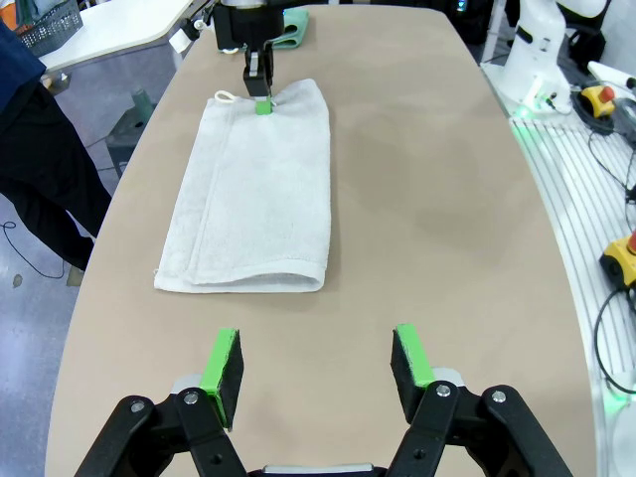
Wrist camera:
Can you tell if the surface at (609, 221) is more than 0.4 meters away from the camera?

yes

